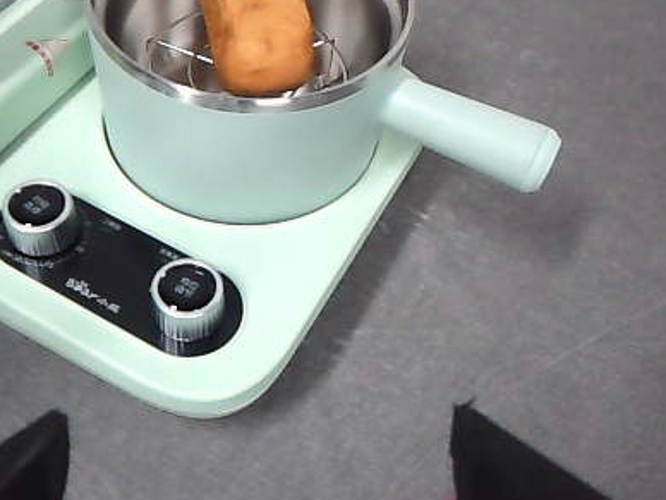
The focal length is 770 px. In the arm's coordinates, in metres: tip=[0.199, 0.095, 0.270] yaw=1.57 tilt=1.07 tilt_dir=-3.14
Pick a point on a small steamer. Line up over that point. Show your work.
Small steamer: pixel (237, 129)
Going straight down, the gripper lands: below the picture
Error right in the picture ≈ -0.010 m
Error up in the picture ≈ 0.199 m
Picture right, in the arm's axes = (cos(yaw), sin(yaw)) = (cos(1.57), sin(1.57)) = (0.001, 1.000)
Picture up, in the arm's axes = (-sin(yaw), cos(yaw)) = (-1.000, 0.001)
Move = error right × picture right + error up × picture up = -0.010 × (0.001, 1.000) + 0.199 × (-1.000, 0.001) = (-0.199, -0.010) m
Goal = tip + move = (0.199, 0.095) + (-0.199, -0.010) = (0.000, 0.085) m
Length of the move = √((-0.199)² + (-0.010)²) = 0.199 m
Lined up already (within 0.02 m)? 0.199 ≥ 0.02, so no
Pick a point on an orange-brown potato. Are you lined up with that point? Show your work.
Orange-brown potato: pixel (256, 19)
Going straight down, the gripper lands: below the picture
Error right in the picture ≈ -0.003 m
Error up in the picture ≈ 0.258 m
Picture right, in the arm's axes = (cos(yaw), sin(yaw)) = (cos(1.57), sin(1.57)) = (0.001, 1.000)
Picture up, in the arm's axes = (-sin(yaw), cos(yaw)) = (-1.000, 0.001)
Move = error right × picture right + error up × picture up = -0.003 × (0.001, 1.000) + 0.258 × (-1.000, 0.001) = (-0.258, -0.003) m
Goal = tip + move = (0.199, 0.095) + (-0.258, -0.003) = (-0.059, 0.092) m
Length of the move = √((-0.258)² + (-0.003)²) = 0.258 m
Lined up (within 0.02 m)? 0.258 ≥ 0.02, so no
